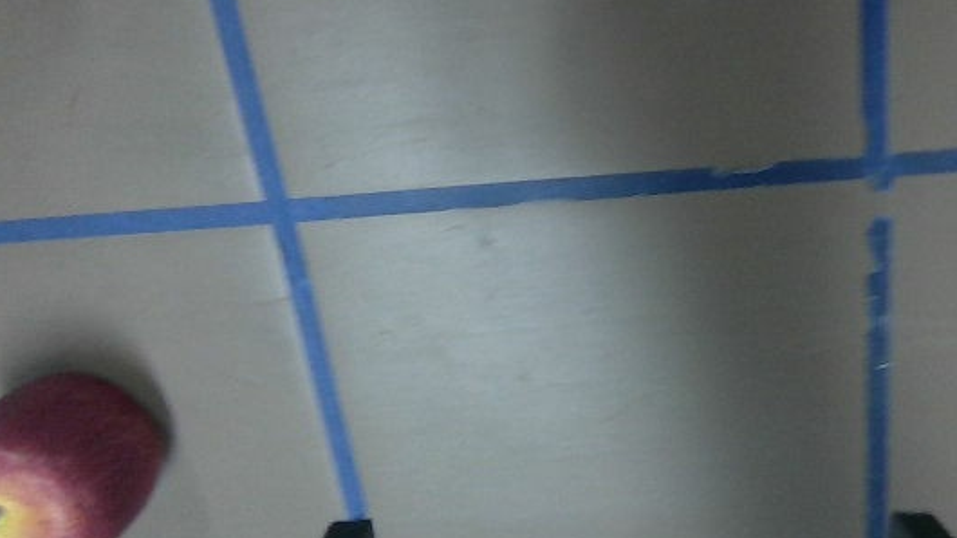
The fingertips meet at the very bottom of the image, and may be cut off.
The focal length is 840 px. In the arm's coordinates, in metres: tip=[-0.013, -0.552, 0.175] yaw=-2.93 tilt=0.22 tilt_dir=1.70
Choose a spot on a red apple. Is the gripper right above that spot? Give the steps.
Red apple: pixel (58, 475)
Where the gripper would land: (602, 223)
Error right in the image ≈ -0.211 m
Error up in the image ≈ -0.082 m
Image right, in the arm's axes = (cos(yaw), sin(yaw)) = (cos(-2.93), sin(-2.93)) = (-0.978, -0.210)
Image up, in the arm's axes = (-sin(yaw), cos(yaw)) = (0.210, -0.978)
Move = error right · image right + error up · image up = -0.211 · (-0.978, -0.210) + (-0.082) · (0.210, -0.978) = (0.189, 0.125) m
New position = tip + move = (-0.013, -0.552) + (0.189, 0.125) = (0.176, -0.427) m
Length of the move = √(0.189² + 0.125²) = 0.227 m
Lined up (within 0.02 m)? 0.227 ≥ 0.02, so no
